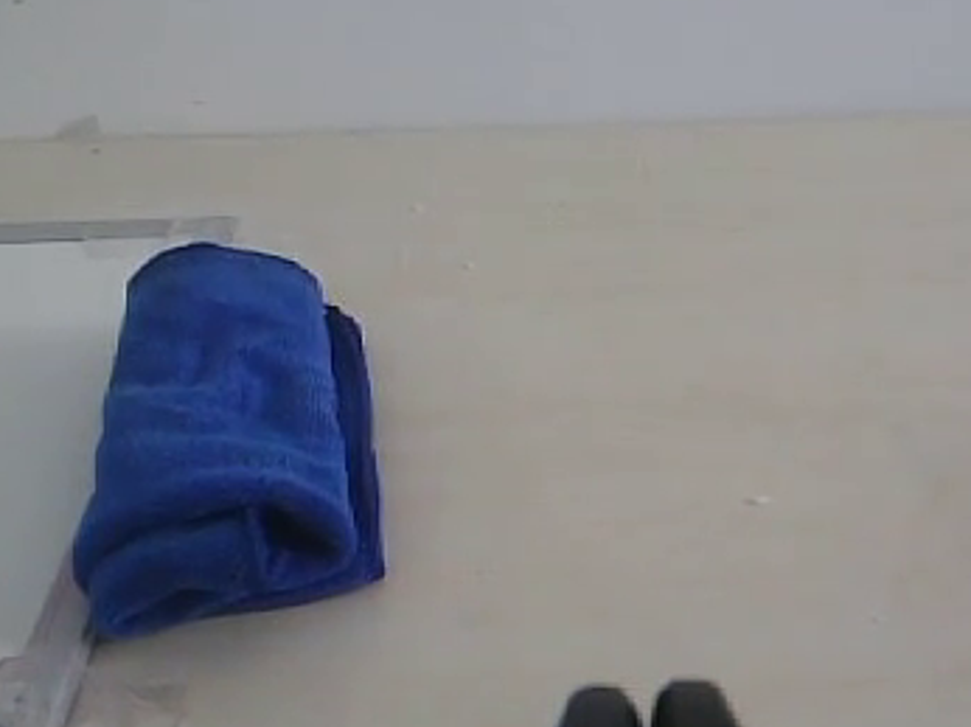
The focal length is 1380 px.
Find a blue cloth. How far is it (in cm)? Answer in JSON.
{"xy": [239, 472], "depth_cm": 38.5}
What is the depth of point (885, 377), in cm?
49.8
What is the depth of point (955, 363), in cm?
50.5
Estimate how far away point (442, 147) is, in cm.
66.5
